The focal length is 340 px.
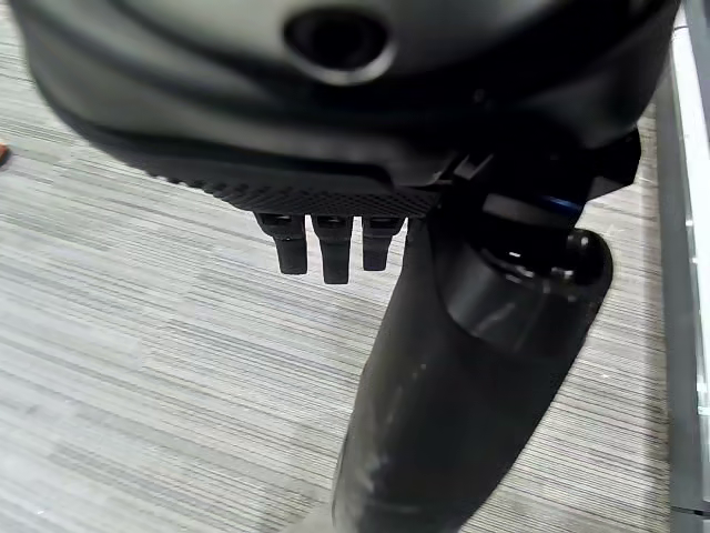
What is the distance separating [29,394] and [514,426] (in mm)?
800

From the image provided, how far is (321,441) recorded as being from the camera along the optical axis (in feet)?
1.88

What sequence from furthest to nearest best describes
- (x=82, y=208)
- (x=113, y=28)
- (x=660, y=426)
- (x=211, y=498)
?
(x=82, y=208)
(x=660, y=426)
(x=211, y=498)
(x=113, y=28)

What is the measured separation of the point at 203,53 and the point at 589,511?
75.5cm

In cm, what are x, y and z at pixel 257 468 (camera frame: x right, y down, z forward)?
(-18.5, 30.6, 55.1)

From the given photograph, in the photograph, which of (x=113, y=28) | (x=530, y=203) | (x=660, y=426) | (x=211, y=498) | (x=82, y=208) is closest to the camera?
(x=113, y=28)

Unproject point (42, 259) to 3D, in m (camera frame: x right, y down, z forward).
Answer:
(-0.655, -0.040, 0.672)

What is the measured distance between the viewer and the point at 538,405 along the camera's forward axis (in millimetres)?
83

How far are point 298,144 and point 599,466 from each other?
2.433ft

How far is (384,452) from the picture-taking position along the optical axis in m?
0.10

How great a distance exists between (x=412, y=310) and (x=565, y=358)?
36 mm

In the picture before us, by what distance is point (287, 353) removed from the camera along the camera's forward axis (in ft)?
2.06

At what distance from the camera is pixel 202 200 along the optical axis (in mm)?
750

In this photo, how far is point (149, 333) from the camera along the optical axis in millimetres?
626

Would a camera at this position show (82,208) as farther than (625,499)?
Yes

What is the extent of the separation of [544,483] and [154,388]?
68.1cm

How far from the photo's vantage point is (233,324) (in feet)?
2.11

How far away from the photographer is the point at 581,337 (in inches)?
2.95

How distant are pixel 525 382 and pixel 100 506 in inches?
27.76

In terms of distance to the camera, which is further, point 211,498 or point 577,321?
point 211,498

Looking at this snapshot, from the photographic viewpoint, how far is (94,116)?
5.5 centimetres

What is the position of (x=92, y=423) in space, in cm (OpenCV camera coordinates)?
(-46.2, 23.9, 55.9)

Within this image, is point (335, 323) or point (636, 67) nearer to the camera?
point (636, 67)
